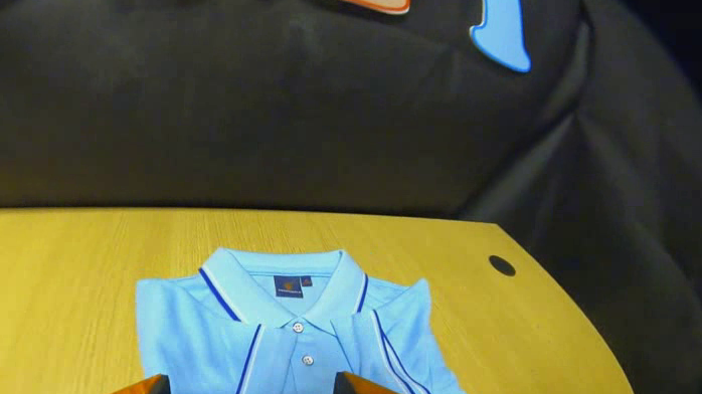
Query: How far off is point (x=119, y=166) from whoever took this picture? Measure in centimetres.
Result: The depth is 28.8cm.
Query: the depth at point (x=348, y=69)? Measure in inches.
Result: Point (x=348, y=69) sits about 13.5in away.
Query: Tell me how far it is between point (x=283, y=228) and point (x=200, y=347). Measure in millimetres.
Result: About 213mm, straight-line.
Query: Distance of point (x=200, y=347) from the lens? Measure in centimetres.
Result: About 18.6cm.
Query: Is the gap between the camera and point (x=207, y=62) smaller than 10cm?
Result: No
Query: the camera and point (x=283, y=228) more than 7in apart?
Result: Yes
